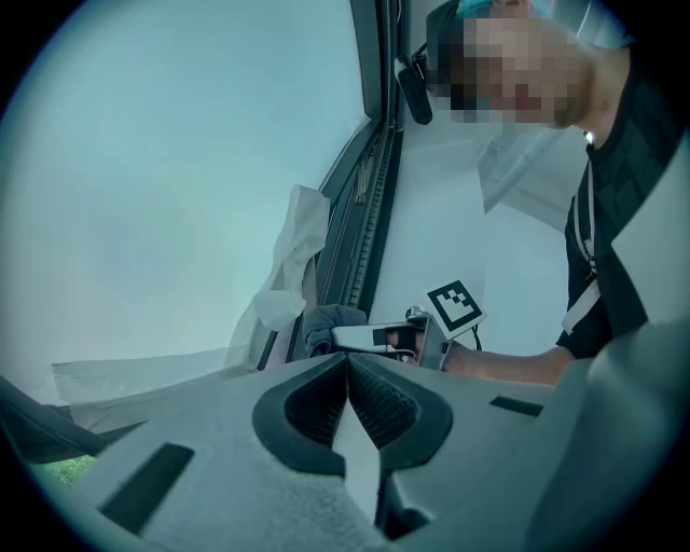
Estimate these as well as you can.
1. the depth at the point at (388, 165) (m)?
0.392
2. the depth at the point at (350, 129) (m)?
0.373
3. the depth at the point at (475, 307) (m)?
0.159
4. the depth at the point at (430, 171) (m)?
0.394
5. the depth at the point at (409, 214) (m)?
0.386
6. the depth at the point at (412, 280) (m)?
0.348
